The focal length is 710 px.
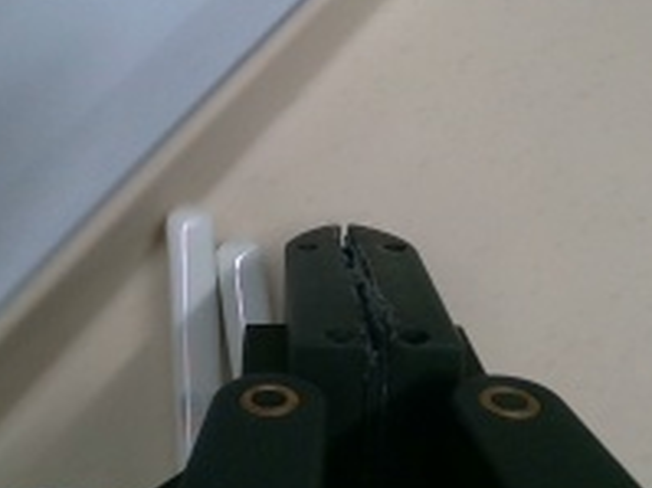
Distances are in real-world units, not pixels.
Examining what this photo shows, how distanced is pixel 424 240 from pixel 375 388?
0.177 feet

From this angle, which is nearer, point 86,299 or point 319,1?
point 86,299

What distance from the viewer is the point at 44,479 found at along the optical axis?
0.101m

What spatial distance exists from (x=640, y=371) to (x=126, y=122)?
100 mm

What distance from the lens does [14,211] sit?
0.117m

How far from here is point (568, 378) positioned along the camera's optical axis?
12.2 cm

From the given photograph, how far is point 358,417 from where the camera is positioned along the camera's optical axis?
7.6cm

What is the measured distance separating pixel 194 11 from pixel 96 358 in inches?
2.79

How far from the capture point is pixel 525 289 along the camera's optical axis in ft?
0.415

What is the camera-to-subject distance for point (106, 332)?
11.0cm

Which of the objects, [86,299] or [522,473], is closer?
[522,473]

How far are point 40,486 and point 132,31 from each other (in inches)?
3.28

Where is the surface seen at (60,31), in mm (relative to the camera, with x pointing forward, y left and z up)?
(131, 50, 40)

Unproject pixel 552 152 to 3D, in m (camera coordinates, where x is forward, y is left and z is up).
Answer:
(0.138, -0.043, 0.017)

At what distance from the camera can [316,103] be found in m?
0.132

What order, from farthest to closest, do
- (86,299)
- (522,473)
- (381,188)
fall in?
(381,188) → (86,299) → (522,473)

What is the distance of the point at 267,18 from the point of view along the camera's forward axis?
0.460 ft

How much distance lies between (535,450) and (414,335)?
0.019 metres

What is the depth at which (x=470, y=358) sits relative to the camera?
0.084 metres

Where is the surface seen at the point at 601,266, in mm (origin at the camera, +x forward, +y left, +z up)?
(131, -49, -4)

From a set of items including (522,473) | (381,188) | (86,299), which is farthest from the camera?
(381,188)

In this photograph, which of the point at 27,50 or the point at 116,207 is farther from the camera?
the point at 27,50

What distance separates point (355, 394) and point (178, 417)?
41mm
